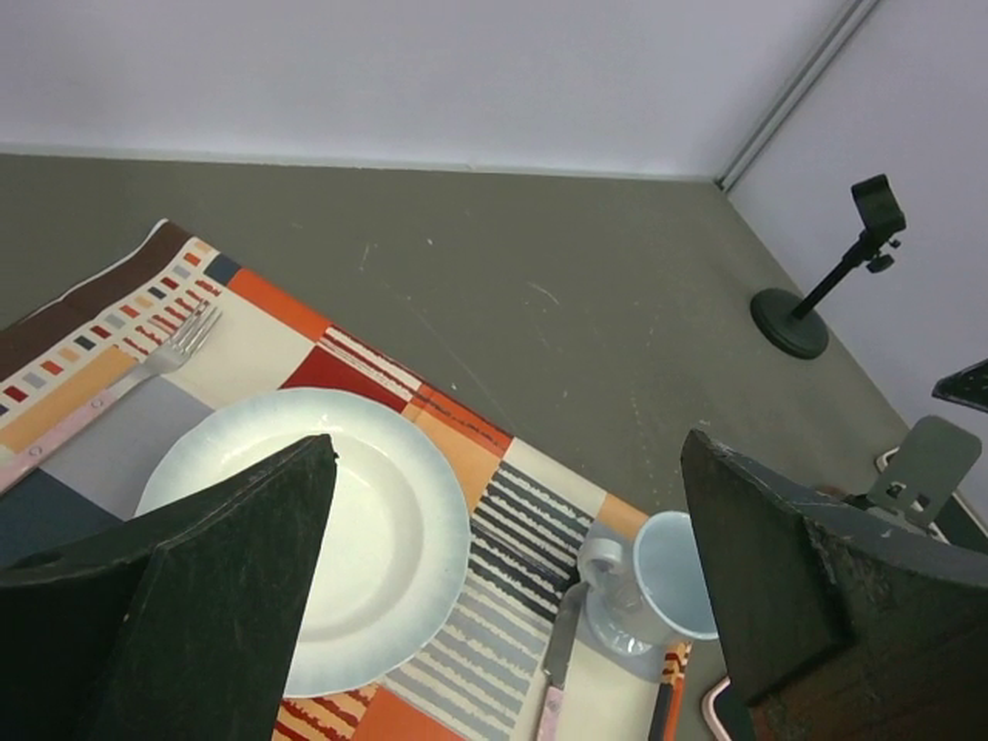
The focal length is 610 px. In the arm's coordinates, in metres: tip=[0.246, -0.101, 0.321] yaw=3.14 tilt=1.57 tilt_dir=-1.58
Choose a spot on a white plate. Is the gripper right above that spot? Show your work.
White plate: pixel (389, 578)
Spot straight below the gripper: (350, 687)
Offset right in the image ≈ 0.018 m
Offset up in the image ≈ 0.073 m
Image right, in the arm's axes = (cos(yaw), sin(yaw)) = (cos(3.14), sin(3.14)) = (-1.000, 0.002)
Image up, in the arm's axes = (-sin(yaw), cos(yaw)) = (-0.002, -1.000)
Move = offset right × image right + offset up × image up = 0.018 × (-1.000, 0.002) + 0.073 × (-0.002, -1.000) = (-0.018, -0.073) m
New position = tip + move = (0.246, -0.101) + (-0.018, -0.073) = (0.228, -0.174) m
Distance to move = √((-0.018)² + (-0.073)²) = 0.075 m
Lined up (within 0.02 m)? 0.075 ≥ 0.02, so no
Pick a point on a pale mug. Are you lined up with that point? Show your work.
Pale mug: pixel (646, 601)
Spot straight below the gripper: (350, 687)
Offset right in the image ≈ 0.171 m
Offset up in the image ≈ 0.053 m
Image right, in the arm's axes = (cos(yaw), sin(yaw)) = (cos(3.14), sin(3.14)) = (-1.000, 0.002)
Image up, in the arm's axes = (-sin(yaw), cos(yaw)) = (-0.002, -1.000)
Move = offset right × image right + offset up × image up = 0.171 × (-1.000, 0.002) + 0.053 × (-0.002, -1.000) = (-0.171, -0.053) m
New position = tip + move = (0.246, -0.101) + (-0.171, -0.053) = (0.075, -0.154) m
Distance to move = √((-0.171)² + (-0.053)²) = 0.179 m
Lined up (within 0.02 m)? 0.179 ≥ 0.02, so no
